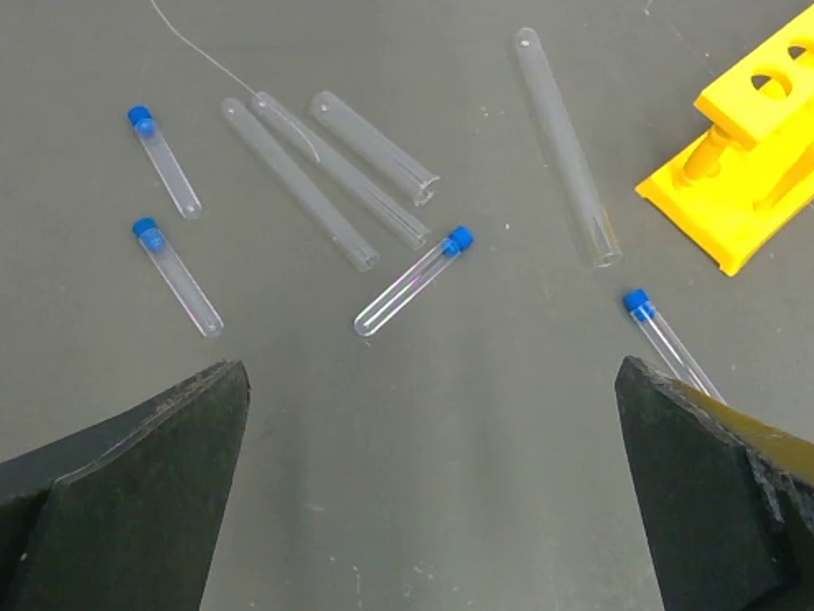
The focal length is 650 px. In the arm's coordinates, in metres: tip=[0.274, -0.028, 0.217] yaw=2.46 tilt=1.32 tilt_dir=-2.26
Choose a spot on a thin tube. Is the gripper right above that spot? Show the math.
Thin tube: pixel (243, 121)
Spot straight below the gripper: (416, 500)
Offset right in the picture ≈ -0.115 m
Offset up in the picture ≈ 0.232 m
Picture right, in the arm's axes = (cos(yaw), sin(yaw)) = (cos(2.46), sin(2.46)) = (-0.777, 0.630)
Picture up, in the arm's axes = (-sin(yaw), cos(yaw)) = (-0.630, -0.777)
Move = offset right × picture right + offset up × picture up = -0.115 × (-0.777, 0.630) + 0.232 × (-0.630, -0.777) = (-0.057, -0.253) m
New position = tip + move = (0.274, -0.028) + (-0.057, -0.253) = (0.217, -0.281) m
Length of the move = √((-0.057)² + (-0.253)²) = 0.259 m
Lined up (within 0.02 m)? 0.259 ≥ 0.02, so no
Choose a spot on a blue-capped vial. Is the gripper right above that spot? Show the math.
Blue-capped vial: pixel (177, 275)
Spot straight below the gripper: (416, 500)
Offset right in the picture ≈ -0.139 m
Offset up in the picture ≈ 0.122 m
Picture right, in the arm's axes = (cos(yaw), sin(yaw)) = (cos(2.46), sin(2.46)) = (-0.777, 0.630)
Picture up, in the arm's axes = (-sin(yaw), cos(yaw)) = (-0.630, -0.777)
Move = offset right × picture right + offset up × picture up = -0.139 × (-0.777, 0.630) + 0.122 × (-0.630, -0.777) = (0.031, -0.182) m
New position = tip + move = (0.274, -0.028) + (0.031, -0.182) = (0.305, -0.210) m
Length of the move = √(0.031² + (-0.182)²) = 0.185 m
Lined up (within 0.02 m)? 0.185 ≥ 0.02, so no
